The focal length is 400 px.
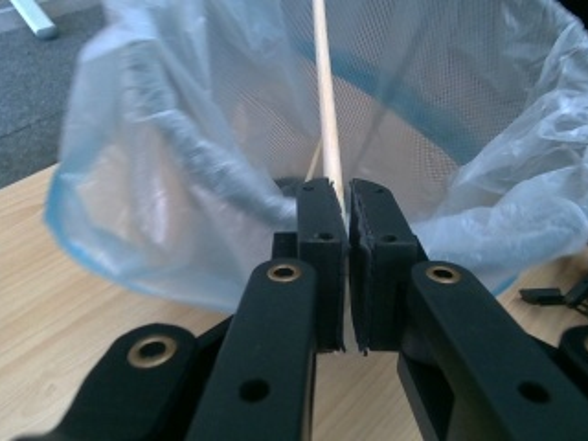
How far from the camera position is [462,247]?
0.448ft

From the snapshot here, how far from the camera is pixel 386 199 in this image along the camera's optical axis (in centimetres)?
10.1

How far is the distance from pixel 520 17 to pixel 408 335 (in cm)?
22.6

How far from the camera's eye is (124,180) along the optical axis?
0.19 metres

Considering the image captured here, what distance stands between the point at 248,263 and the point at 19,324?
0.30m

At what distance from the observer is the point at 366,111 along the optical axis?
0.34m

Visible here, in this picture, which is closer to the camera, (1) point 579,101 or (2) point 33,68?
(1) point 579,101

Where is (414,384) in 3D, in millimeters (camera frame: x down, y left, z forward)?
(32, -23, 76)

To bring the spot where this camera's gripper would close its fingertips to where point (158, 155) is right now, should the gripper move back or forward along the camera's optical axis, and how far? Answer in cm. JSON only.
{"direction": "forward", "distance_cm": 4.4}

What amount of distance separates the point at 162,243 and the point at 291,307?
0.411ft

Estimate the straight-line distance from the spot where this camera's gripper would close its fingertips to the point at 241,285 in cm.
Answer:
8.7

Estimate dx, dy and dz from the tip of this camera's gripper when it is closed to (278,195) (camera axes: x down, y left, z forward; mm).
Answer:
(-3, 15, 22)

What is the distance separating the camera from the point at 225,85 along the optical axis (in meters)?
0.27

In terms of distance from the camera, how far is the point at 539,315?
1.374 feet

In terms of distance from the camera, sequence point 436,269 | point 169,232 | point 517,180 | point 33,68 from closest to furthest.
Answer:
point 436,269 < point 169,232 < point 517,180 < point 33,68

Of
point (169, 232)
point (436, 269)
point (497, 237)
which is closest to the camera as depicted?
point (436, 269)

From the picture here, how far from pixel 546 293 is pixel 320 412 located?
0.27 m

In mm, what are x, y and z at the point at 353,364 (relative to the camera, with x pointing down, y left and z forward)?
(135, -56, 371)

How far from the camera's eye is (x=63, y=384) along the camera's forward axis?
33.5 cm

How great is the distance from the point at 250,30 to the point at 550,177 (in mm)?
197

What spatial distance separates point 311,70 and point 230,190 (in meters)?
0.20

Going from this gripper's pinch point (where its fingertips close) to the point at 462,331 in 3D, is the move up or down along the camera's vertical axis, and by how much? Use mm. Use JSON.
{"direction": "down", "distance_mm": 21}

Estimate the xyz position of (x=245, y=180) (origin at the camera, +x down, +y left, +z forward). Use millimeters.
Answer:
(-13, 16, 131)

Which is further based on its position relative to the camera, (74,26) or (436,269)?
(74,26)

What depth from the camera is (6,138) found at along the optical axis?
3.790 ft

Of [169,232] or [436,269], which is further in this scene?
[169,232]

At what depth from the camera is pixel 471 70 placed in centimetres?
26.4
